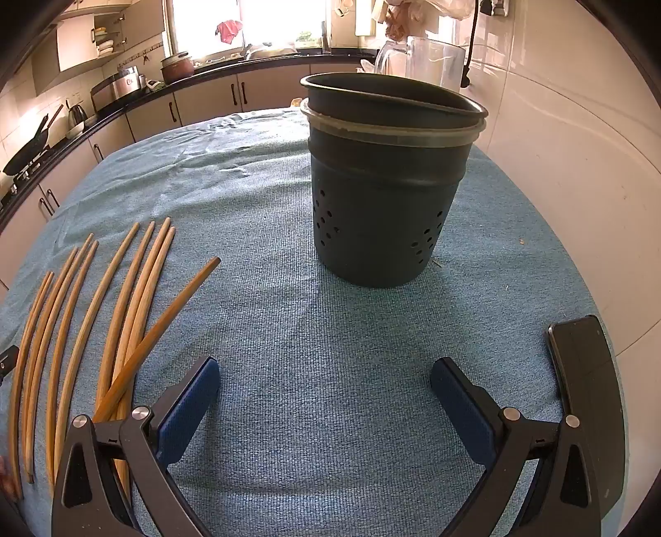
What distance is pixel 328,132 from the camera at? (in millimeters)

77 millimeters

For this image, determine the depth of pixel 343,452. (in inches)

3.5 inches

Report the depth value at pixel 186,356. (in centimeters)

11.3 centimeters

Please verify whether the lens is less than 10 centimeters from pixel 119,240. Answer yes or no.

no

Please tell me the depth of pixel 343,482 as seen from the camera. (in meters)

0.081 meters

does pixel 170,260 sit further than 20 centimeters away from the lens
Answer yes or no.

no

